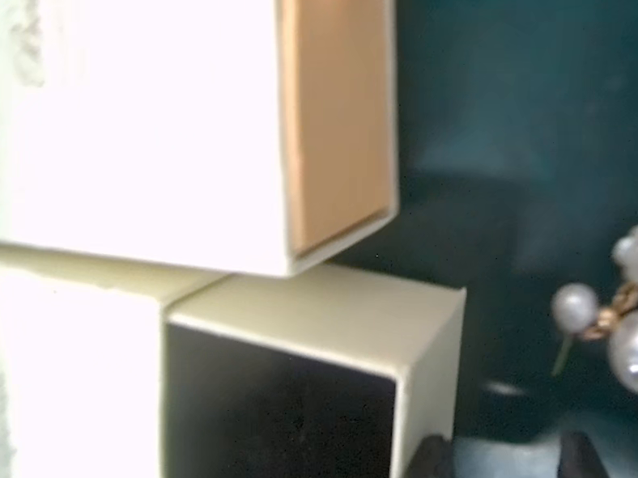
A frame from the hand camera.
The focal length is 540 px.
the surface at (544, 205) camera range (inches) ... 4
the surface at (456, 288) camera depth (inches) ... 4
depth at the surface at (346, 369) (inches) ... 4
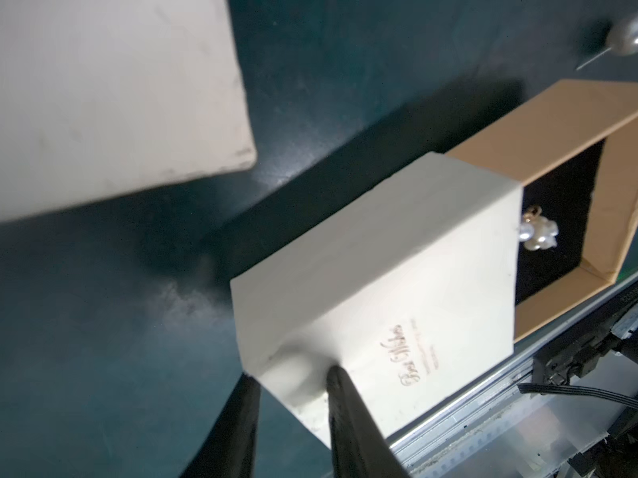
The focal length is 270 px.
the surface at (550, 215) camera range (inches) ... 6
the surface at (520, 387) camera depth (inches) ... 11
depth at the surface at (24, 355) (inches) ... 3
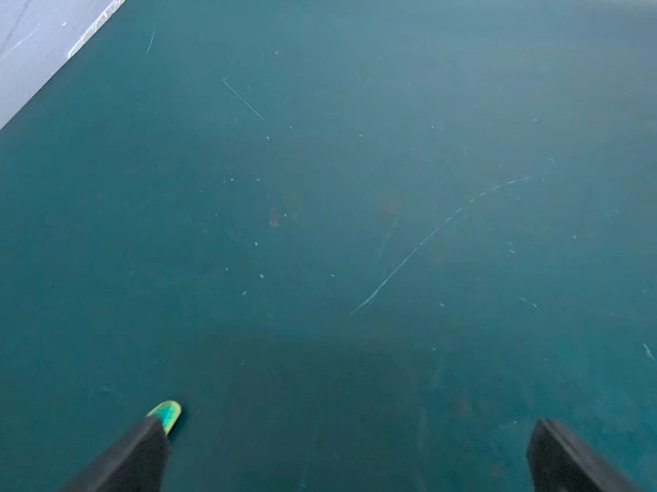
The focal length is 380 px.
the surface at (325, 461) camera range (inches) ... 6
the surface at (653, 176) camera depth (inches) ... 8
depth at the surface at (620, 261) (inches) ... 7
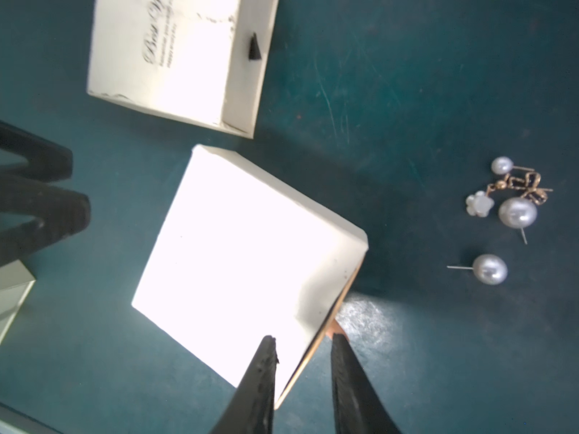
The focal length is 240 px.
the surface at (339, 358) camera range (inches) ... 3
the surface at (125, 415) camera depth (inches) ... 8
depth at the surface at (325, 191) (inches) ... 6
